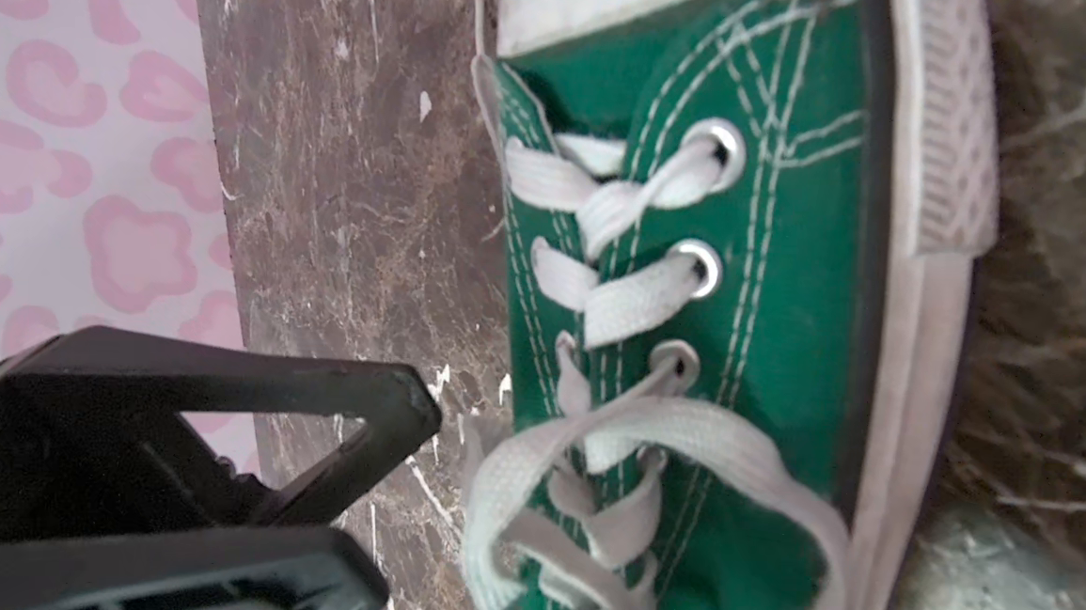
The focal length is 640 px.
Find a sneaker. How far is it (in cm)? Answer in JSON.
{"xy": [734, 89], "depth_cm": 8.9}
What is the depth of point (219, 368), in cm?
12.7
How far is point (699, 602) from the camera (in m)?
0.113
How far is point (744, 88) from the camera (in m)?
0.088
